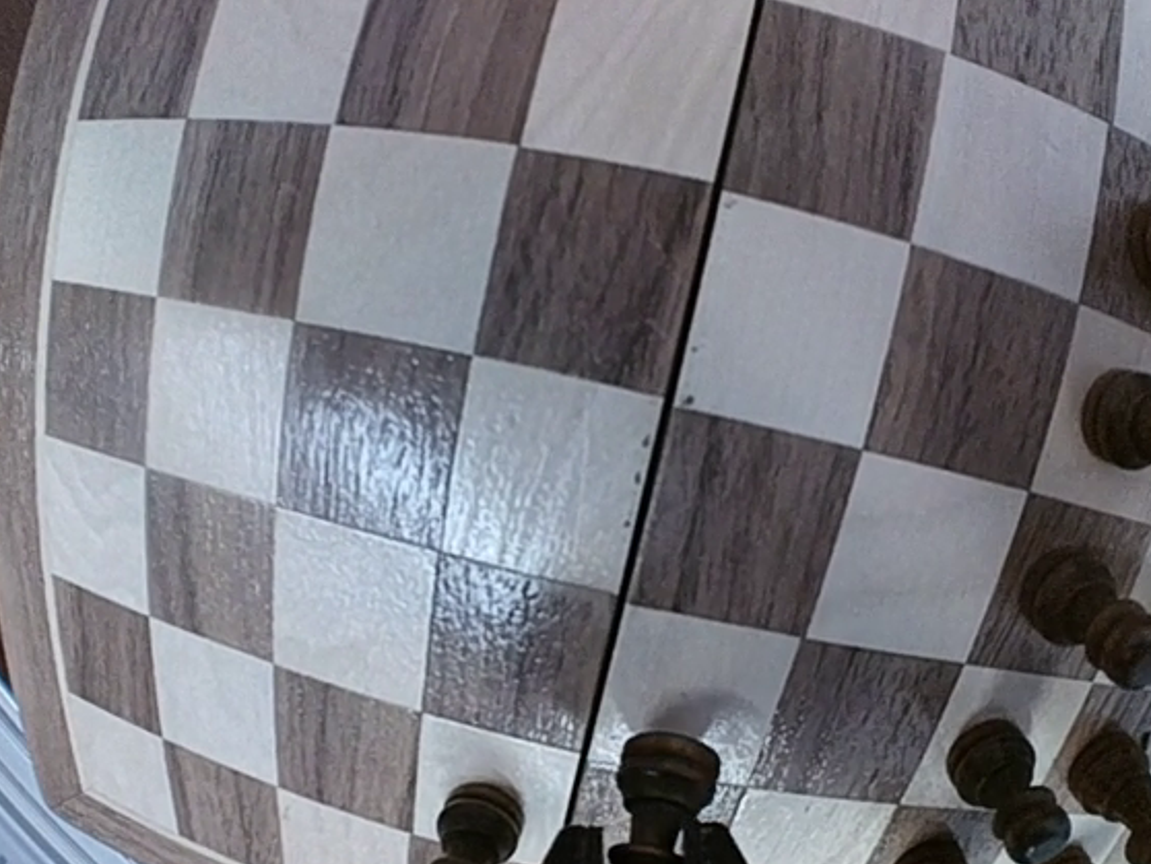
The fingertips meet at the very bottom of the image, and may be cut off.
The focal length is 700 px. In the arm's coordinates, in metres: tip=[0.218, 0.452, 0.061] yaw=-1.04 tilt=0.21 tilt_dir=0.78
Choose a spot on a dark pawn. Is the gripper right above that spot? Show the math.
Dark pawn: at (1071, 605)
Spot straight below the gripper: (641, 855)
Offset right in the image ≈ 0.066 m
Offset up in the image ≈ 0.033 m
Image right, in the arm's axes = (cos(yaw), sin(yaw)) = (cos(-1.04), sin(-1.04)) = (0.506, -0.862)
Image up, in the arm's axes = (-sin(yaw), cos(yaw)) = (0.862, 0.506)
Move = offset right * image right + offset up * image up = 0.066 * (0.506, -0.862) + 0.033 * (0.862, 0.506) = (0.062, -0.040) m
Target = tip + move = (0.218, 0.452) + (0.062, -0.040) = (0.280, 0.412) m
Distance to move = sqrt(0.062^2 + (-0.040)^2) = 0.074 m
Lined up (within 0.02 m)? 0.074 >= 0.02, so no
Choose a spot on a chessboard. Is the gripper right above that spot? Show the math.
Chessboard: at (508, 382)
Spot straight below the gripper: (641, 855)
Offset right in the image ≈ -0.019 m
Offset up in the image ≈ 0.067 m
Image right, in the arm's axes = (cos(yaw), sin(yaw)) = (cos(-1.04), sin(-1.04)) = (0.506, -0.862)
Image up, in the arm's axes = (-sin(yaw), cos(yaw)) = (0.862, 0.506)
Move = offset right * image right + offset up * image up = -0.019 * (0.506, -0.862) + 0.067 * (0.862, 0.506) = (0.048, 0.050) m
Target = tip + move = (0.218, 0.452) + (0.048, 0.050) = (0.266, 0.502) m
Distance to move = sqrt(0.048^2 + 0.050^2) = 0.069 m
Lined up (within 0.02 m)? 0.069 >= 0.02, so no
